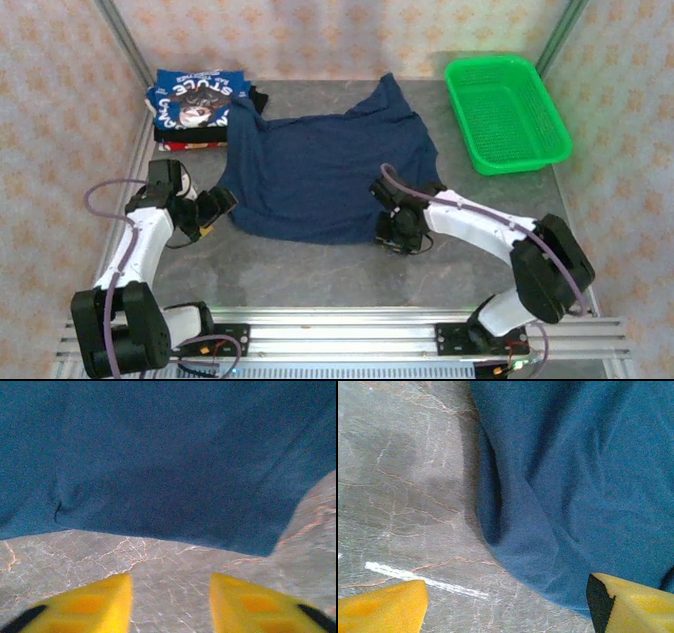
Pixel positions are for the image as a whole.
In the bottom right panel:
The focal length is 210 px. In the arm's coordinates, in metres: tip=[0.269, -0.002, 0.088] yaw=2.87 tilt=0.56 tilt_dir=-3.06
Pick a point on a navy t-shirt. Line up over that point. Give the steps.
Navy t-shirt: at (574, 486)
Where the gripper would land: (455, 530)
Offset right in the image: about 0.119 m
Offset up in the image: about 0.023 m
Image right, in the arm's axes = (cos(yaw), sin(yaw)) = (cos(2.87), sin(2.87)) = (-0.963, 0.268)
Image up, in the arm's axes = (-sin(yaw), cos(yaw)) = (-0.268, -0.963)
Move = offset right * image right + offset up * image up = 0.119 * (-0.963, 0.268) + 0.023 * (-0.268, -0.963) = (-0.121, 0.010) m
New position = tip + move = (0.269, -0.002) + (-0.121, 0.010) = (0.148, 0.008) m
Distance to move = sqrt((-0.121)^2 + 0.010^2) = 0.121 m
Lined up already (within 0.02 m)? 0.121 >= 0.02, so no
